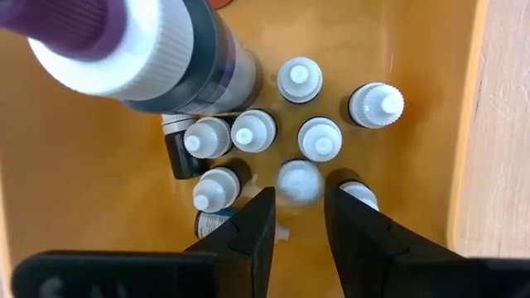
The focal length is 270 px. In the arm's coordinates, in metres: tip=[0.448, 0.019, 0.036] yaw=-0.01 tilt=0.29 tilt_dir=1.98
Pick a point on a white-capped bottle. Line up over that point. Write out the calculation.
White-capped bottle: pixel (298, 181)
Spot straight below the gripper: (292, 196)
Error right in the image ~ 0.003 m
Error up in the image ~ 0.006 m
Image right, in the arm's axes = (cos(yaw), sin(yaw)) = (cos(-0.01), sin(-0.01)) = (1.000, -0.010)
Image up, in the arm's axes = (-sin(yaw), cos(yaw)) = (0.010, 1.000)
Move = error right * image right + error up * image up = 0.003 * (1.000, -0.010) + 0.006 * (0.010, 1.000) = (0.003, 0.006) m
Target = tip + move = (0.448, 0.019) + (0.003, 0.006) = (0.451, 0.025) m
Distance to move = sqrt(0.003**2 + 0.006**2) = 0.007 m
Lined up before the move (within 0.02 m)? 0.007 < 0.02, so yes
